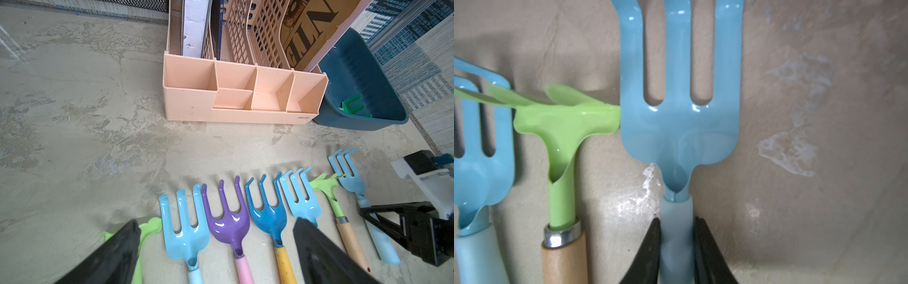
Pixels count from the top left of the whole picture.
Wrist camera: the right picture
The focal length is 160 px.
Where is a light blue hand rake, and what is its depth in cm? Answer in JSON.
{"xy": [679, 128], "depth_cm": 8.8}
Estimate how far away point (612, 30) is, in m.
0.093
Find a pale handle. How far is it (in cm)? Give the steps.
Location: (676, 248)
Endpoints: (661, 238), (693, 238)
Size in the image = 693 − 661 = 32 px
Real size ≈ 1.6 cm
Depth = focal length × real size ÷ size in the image = 160 × 1.6 ÷ 32 = 8.0 cm
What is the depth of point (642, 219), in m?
0.105
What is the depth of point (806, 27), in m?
0.081
